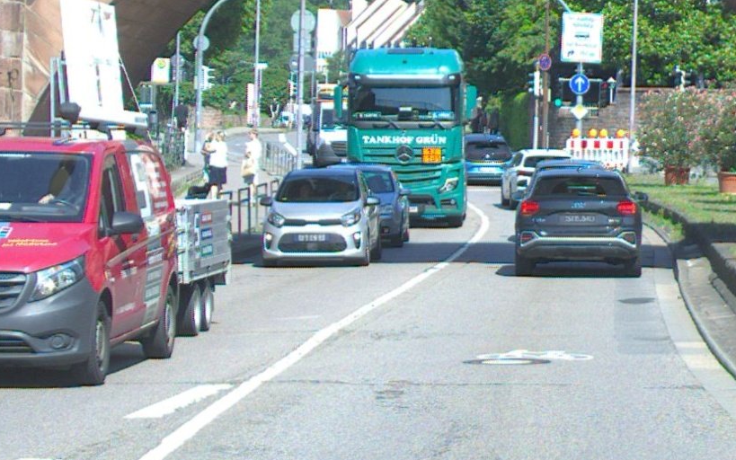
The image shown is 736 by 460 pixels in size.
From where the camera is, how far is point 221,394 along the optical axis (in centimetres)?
2157

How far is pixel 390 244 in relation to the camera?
153 feet

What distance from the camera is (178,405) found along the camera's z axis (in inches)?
815

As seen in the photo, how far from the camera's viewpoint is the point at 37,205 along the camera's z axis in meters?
24.0

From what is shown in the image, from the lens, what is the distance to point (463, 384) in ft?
74.5

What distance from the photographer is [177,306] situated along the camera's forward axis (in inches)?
994

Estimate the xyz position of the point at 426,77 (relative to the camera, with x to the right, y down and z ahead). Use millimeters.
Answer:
(1216, -3155, 64090)

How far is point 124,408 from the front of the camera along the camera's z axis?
20827 mm

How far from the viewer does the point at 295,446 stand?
1794cm

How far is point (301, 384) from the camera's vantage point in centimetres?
2252

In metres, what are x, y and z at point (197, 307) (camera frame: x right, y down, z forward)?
(-1.45, 0.66, 26.32)

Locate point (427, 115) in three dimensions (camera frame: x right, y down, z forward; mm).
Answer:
(1224, -2351, 63737)
